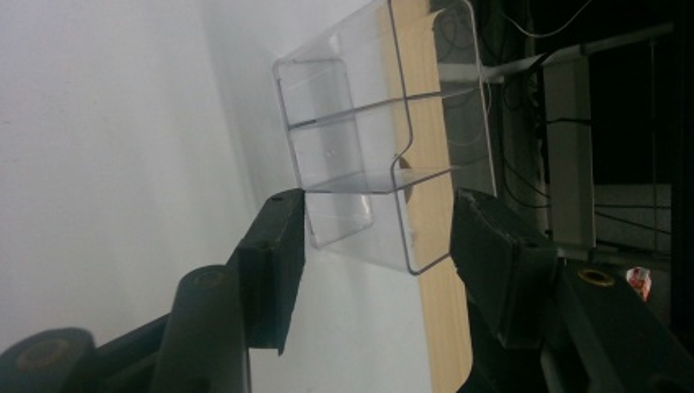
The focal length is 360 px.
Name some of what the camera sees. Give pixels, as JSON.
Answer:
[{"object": "clear plastic holder", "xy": [383, 140]}]

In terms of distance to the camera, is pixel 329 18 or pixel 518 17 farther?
pixel 518 17

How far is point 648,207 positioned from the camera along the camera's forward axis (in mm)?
1346

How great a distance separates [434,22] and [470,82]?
3.6cm

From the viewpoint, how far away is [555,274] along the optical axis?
71 mm

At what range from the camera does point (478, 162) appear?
0.620 feet

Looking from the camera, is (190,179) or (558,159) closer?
(190,179)

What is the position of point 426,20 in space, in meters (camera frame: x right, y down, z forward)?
(0.041, -0.089, 0.179)

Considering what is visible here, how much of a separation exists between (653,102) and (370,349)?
1.40m

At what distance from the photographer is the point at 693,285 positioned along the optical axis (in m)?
0.82

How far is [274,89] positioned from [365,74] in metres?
0.08

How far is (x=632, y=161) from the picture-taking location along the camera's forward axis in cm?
129.8

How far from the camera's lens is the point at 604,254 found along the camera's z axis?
144.5 centimetres

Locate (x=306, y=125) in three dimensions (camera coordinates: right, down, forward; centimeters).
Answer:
(-2.4, -4.2, 21.3)

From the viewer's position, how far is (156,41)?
0.18 metres

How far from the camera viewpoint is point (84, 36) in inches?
6.32

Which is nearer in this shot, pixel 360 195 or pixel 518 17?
pixel 360 195

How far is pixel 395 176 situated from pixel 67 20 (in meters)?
0.16
